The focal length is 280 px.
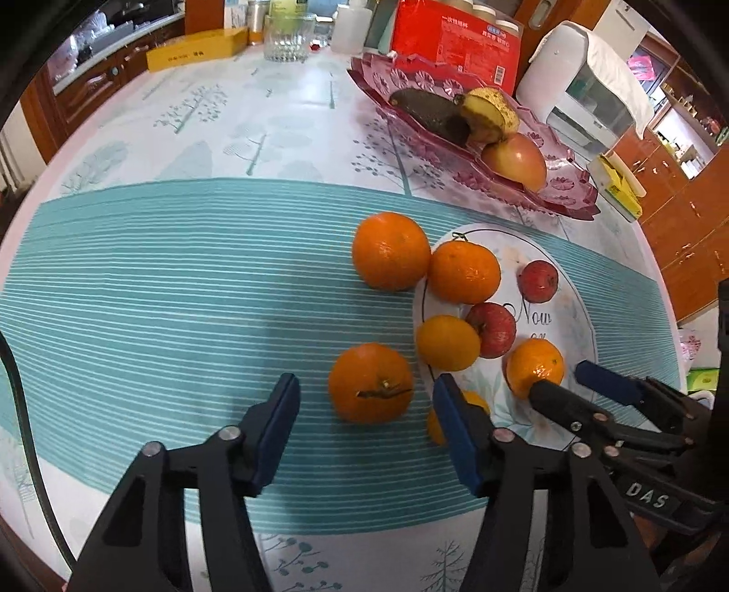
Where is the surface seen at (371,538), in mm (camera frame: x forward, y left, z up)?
(113, -4, -124)

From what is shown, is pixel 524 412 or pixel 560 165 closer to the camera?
pixel 524 412

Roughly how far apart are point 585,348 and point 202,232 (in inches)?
13.03

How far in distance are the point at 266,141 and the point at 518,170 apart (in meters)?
0.23

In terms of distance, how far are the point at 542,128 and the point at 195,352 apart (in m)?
0.43

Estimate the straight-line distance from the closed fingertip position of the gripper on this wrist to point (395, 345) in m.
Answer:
0.04

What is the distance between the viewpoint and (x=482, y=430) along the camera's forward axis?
3.08 inches

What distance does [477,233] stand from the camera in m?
0.21

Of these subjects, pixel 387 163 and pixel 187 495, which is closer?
pixel 187 495

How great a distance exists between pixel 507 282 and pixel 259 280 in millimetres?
182

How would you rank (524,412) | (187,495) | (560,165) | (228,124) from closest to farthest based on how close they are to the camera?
(187,495) → (524,412) → (228,124) → (560,165)

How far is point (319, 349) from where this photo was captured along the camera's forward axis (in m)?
0.15

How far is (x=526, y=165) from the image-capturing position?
0.652ft

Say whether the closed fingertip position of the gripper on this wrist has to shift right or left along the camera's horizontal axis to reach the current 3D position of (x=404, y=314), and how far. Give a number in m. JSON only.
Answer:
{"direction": "right", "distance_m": 0.026}

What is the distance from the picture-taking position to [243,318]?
14.6cm

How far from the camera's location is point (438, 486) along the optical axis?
0.435 feet

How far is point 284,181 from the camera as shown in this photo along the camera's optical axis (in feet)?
0.63

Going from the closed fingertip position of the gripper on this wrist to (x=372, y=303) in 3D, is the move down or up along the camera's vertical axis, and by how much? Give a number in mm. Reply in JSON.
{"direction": "up", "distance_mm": 38}

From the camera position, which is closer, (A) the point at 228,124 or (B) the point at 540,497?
(B) the point at 540,497

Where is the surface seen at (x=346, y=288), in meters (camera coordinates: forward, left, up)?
(0.168, 0.010, 0.012)

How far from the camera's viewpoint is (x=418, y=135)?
149 millimetres

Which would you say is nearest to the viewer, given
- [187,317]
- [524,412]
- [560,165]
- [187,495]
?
[187,495]

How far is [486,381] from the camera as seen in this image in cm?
16.4

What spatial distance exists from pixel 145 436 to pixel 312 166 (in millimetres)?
223

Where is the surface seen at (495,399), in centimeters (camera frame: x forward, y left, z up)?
(16.1, -8.7, -5.9)

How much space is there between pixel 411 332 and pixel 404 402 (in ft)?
0.18

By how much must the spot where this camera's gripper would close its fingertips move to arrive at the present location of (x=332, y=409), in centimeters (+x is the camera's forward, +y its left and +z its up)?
(0.8, 1.5, -1.8)
